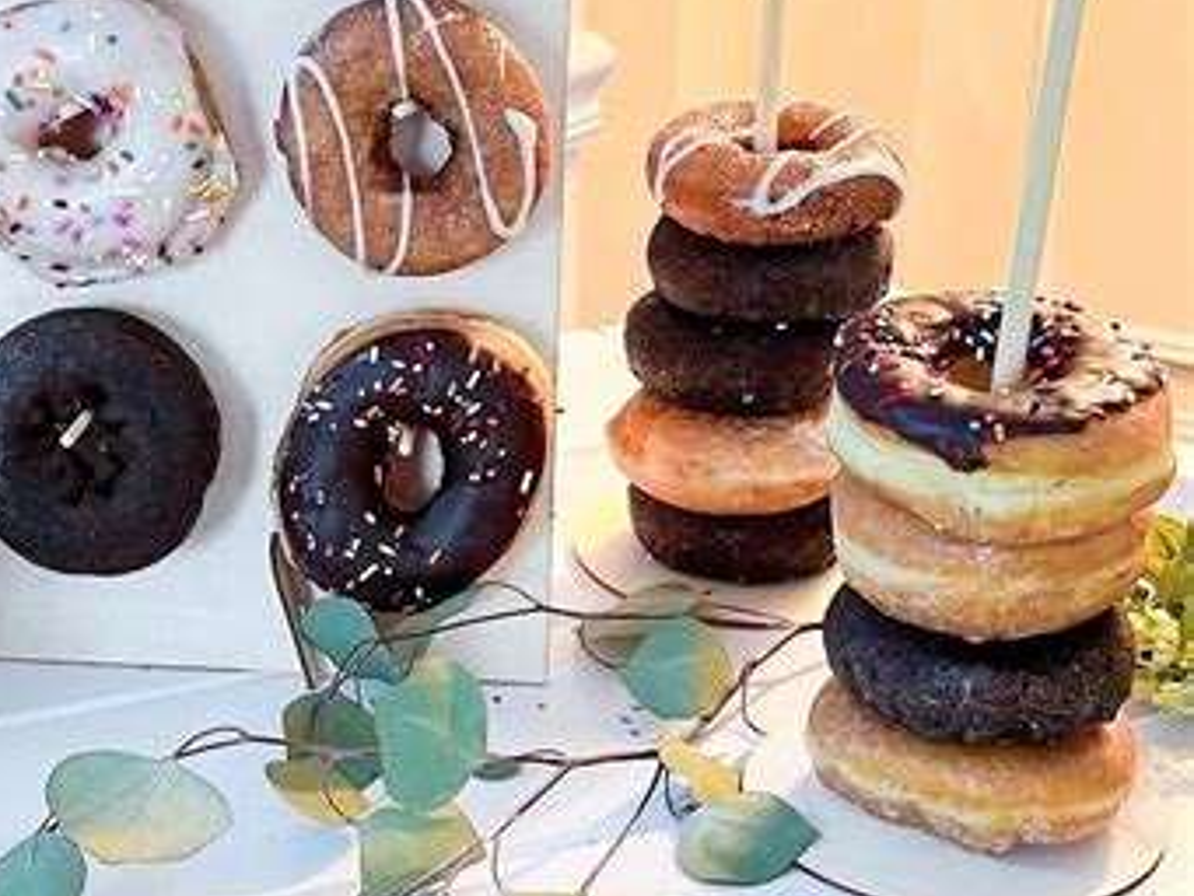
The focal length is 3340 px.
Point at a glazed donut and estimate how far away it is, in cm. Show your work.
Position in the image: (971, 778)
Edges: (810, 754), (1125, 796)
Span in pixels = sqrt((1125 - 810)^2 + (796 - 754)^2) = 318 px
Physical span: about 8.9 cm
Depth = focal length * physical span / span in pixels = 3340 * 8.9 / 318 = 93.5 cm
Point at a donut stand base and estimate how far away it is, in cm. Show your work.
Position in the image: (929, 855)
Edges: (747, 761), (1125, 894)
Span in pixels = sqrt((1125 - 747)^2 + (894 - 761)^2) = 401 px
Physical span: about 11.3 cm
Depth = focal length * physical span / span in pixels = 3340 * 11.3 / 401 = 94.1 cm
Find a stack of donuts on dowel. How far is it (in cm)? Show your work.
Position in the image: (751, 330)
Edges: (705, 575), (789, 103)
Span in pixels = sqrt((789 - 705)^2 + (575 - 103)^2) = 479 px
Physical span: about 15.1 cm
Depth = focal length * physical span / span in pixels = 3340 * 15.1 / 479 = 105.3 cm
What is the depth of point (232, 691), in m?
1.052
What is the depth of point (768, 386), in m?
1.052
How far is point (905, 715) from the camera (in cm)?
93.5
